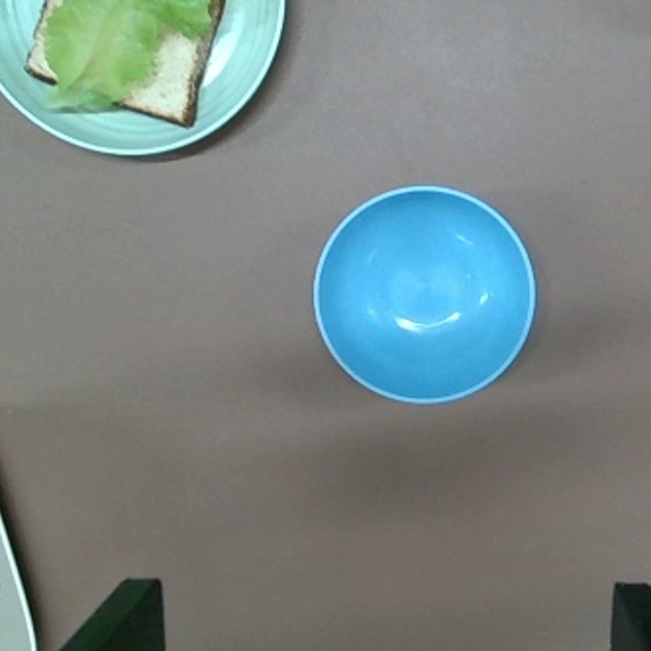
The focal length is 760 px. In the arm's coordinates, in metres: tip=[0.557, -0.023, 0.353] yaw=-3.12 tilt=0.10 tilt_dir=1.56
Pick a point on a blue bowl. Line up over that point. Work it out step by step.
Blue bowl: pixel (426, 295)
Spot straight below the gripper: (425, 309)
Offset right in the image ≈ 0.000 m
Offset up in the image ≈ 0.010 m
Image right, in the arm's axes = (cos(yaw), sin(yaw)) = (cos(-3.12), sin(-3.12)) = (-1.000, -0.022)
Image up, in the arm's axes = (-sin(yaw), cos(yaw)) = (0.022, -1.000)
Move = offset right * image right + offset up * image up = 0.000 * (-1.000, -0.022) + 0.010 * (0.022, -1.000) = (0.000, -0.010) m
Target = tip + move = (0.557, -0.023) + (0.000, -0.010) = (0.557, -0.033) m
Length of the move = sqrt(0.000^2 + (-0.010)^2) = 0.010 m
Lined up already (within 0.02 m)? 0.010 < 0.02, so yes
